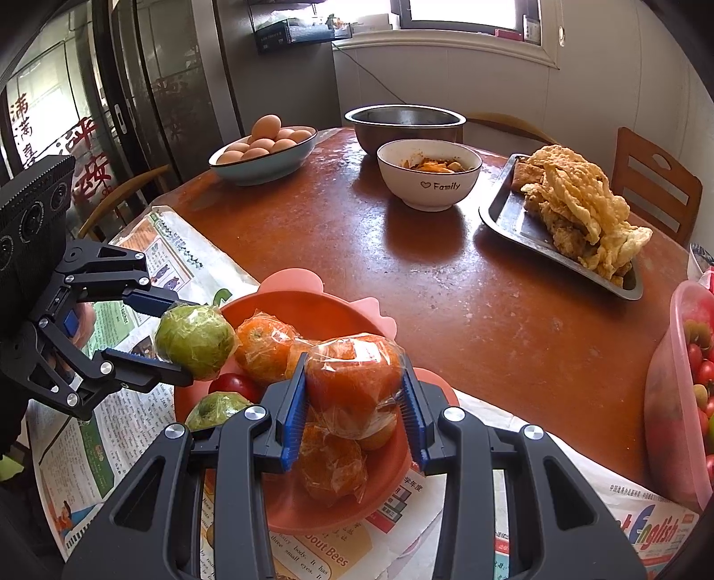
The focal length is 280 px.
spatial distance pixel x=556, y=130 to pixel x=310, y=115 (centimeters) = 96.8
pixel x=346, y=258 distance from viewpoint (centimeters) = 24.4
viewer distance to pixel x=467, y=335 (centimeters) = 18.0
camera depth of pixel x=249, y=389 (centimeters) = 14.2
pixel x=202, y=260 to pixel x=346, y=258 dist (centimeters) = 15.5
